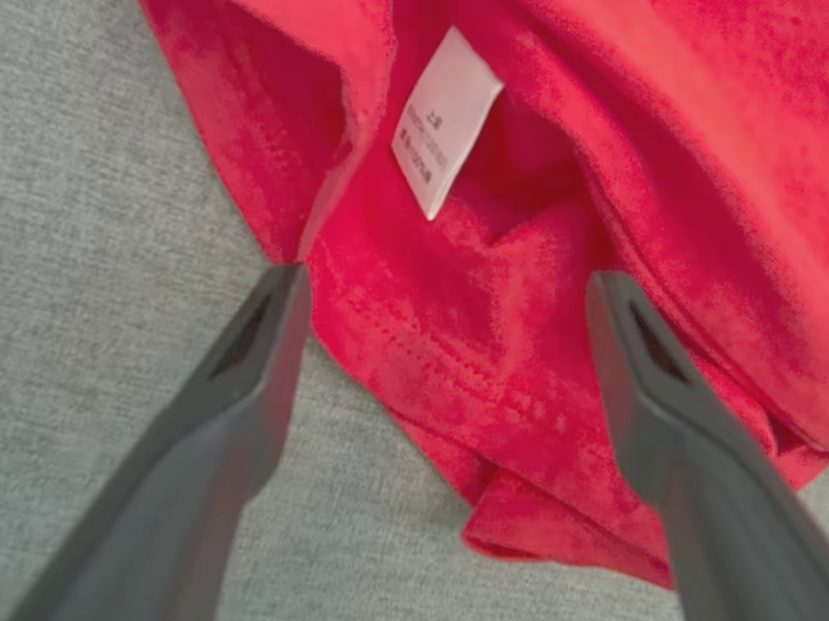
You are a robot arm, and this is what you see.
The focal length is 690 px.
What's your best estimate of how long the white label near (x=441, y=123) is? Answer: 0.028 m.
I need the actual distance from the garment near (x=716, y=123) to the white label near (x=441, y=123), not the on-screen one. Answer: 0.048 m.
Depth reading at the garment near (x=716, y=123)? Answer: 0.117 m.
